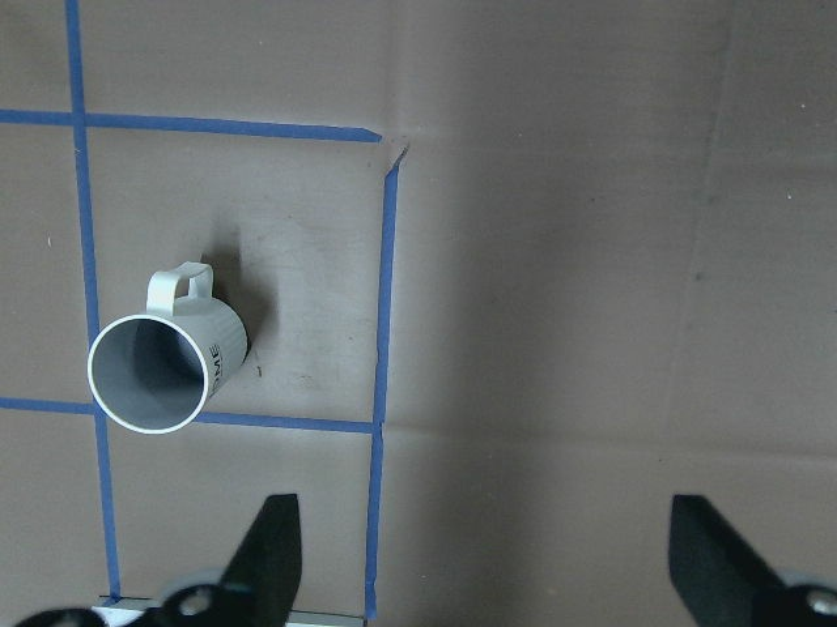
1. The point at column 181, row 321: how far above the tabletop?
About 0.078 metres
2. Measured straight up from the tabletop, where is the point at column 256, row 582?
About 0.386 metres
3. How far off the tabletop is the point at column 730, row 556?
About 0.378 metres
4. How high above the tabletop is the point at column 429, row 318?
About 0.000 metres
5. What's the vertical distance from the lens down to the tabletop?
About 0.476 metres
